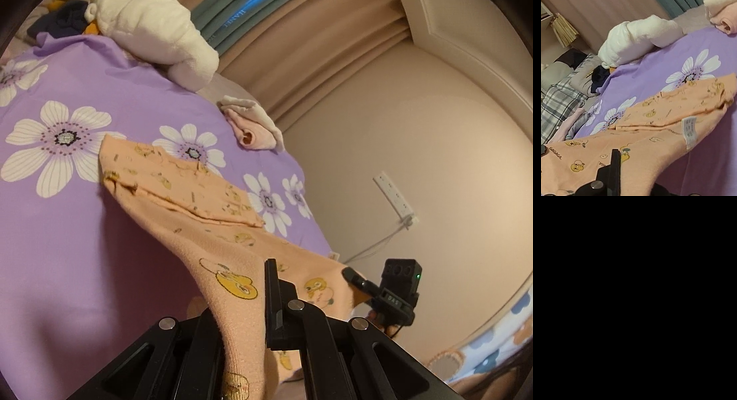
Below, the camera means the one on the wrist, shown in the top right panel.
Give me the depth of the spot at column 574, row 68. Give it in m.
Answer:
1.489 m
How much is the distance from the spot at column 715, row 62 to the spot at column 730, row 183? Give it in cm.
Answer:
38.9 cm
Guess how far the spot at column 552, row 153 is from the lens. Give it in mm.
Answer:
238 mm
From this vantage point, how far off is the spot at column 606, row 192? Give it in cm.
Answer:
7.4 cm
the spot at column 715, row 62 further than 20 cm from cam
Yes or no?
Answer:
yes
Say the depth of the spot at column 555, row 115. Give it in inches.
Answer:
38.7 in
